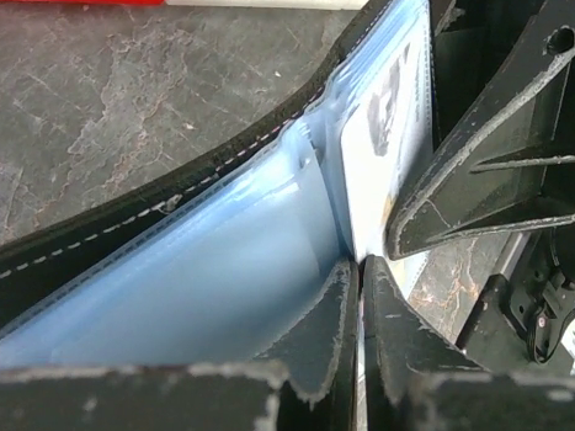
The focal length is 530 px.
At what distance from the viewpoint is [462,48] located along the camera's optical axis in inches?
6.80

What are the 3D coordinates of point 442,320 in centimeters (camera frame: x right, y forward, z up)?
(10.8, 36.2, -7.4)

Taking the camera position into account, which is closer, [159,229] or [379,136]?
[159,229]

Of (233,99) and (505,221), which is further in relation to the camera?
(233,99)

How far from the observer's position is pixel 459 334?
372mm

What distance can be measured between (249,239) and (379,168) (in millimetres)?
41

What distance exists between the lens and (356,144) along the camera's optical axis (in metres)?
0.125

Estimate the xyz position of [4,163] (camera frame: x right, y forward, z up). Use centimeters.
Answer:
(-11.9, 24.6, 2.3)

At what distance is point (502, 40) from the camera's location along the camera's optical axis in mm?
169

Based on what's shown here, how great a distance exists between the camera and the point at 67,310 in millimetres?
106

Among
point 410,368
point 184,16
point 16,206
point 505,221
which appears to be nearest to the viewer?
point 410,368

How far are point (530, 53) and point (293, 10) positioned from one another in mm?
230

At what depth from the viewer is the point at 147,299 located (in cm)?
11.3

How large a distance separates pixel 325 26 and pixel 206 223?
28.7 centimetres

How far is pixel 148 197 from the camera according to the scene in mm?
107

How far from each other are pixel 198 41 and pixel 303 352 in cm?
26.1

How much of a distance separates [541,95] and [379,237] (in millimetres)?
76

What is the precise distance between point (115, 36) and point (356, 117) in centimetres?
20.4

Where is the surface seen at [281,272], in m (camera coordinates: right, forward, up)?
(-0.001, 0.128, -0.013)

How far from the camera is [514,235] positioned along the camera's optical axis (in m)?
0.428

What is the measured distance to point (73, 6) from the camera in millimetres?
276

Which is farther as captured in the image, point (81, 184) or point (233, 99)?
point (233, 99)

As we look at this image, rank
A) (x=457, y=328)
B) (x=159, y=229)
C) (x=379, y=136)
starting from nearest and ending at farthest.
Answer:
(x=159, y=229)
(x=379, y=136)
(x=457, y=328)
